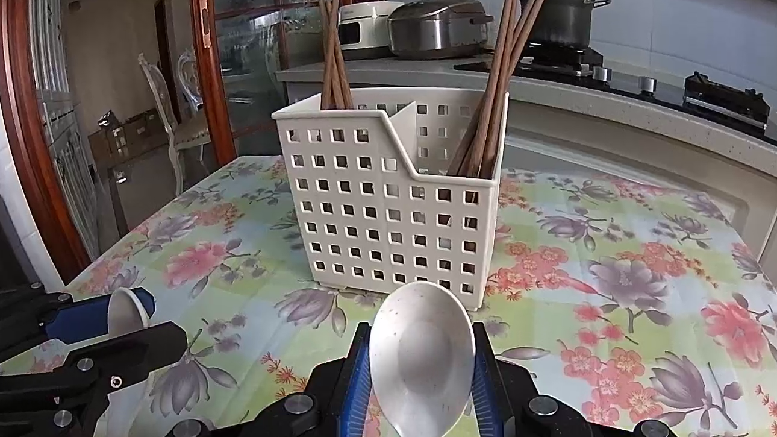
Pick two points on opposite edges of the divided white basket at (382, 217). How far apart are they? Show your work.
True size: about 16.1 cm
Edges: (372, 290), (392, 88)
Size in pixels = sqrt((392 - 372)^2 + (290 - 88)^2) = 203 px
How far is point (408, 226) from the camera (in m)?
0.247
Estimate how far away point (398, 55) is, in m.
1.097
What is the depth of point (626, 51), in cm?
93.4
